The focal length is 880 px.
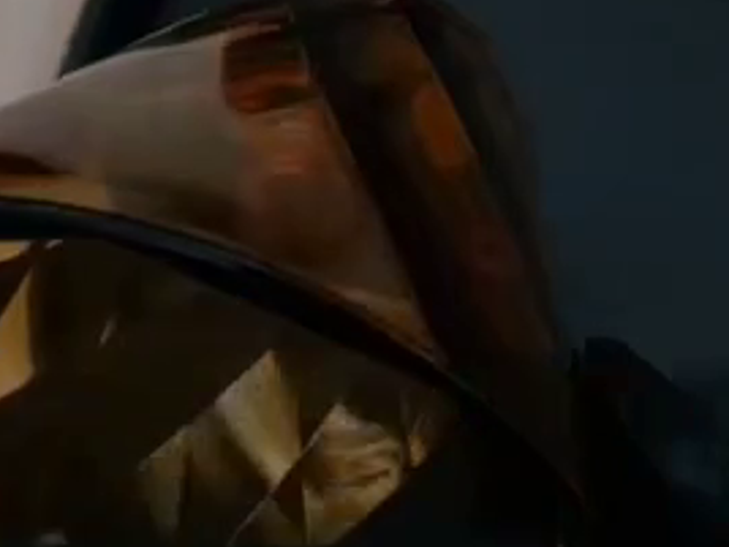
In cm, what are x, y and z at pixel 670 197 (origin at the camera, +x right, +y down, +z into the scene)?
(11.5, -2.8, 31.7)

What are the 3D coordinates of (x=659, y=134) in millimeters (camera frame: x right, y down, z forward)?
(112, -52, 319)

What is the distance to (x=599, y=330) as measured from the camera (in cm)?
32.2

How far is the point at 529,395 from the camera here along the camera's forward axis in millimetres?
85

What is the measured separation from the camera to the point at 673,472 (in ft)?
0.225

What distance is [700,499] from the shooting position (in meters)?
0.064

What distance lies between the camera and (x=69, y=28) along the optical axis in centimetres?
38.5

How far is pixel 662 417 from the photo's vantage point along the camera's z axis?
7.9cm

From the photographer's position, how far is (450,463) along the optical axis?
72 millimetres

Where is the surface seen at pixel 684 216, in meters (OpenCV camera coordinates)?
(0.120, -0.021, 0.316)

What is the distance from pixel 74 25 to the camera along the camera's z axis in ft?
1.247

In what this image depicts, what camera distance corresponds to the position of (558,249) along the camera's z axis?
12.86 inches
